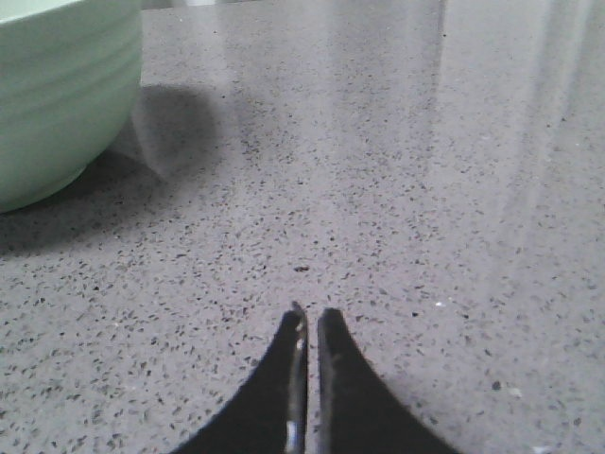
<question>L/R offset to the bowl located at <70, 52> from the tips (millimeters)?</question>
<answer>94 millimeters left.</answer>
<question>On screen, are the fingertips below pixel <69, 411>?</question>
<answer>No.</answer>
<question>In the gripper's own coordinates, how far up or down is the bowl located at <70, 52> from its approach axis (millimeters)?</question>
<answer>67 millimeters up.</answer>
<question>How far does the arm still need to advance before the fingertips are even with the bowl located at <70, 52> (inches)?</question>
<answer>4.0 inches.</answer>
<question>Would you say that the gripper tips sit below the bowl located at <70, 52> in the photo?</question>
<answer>Yes.</answer>
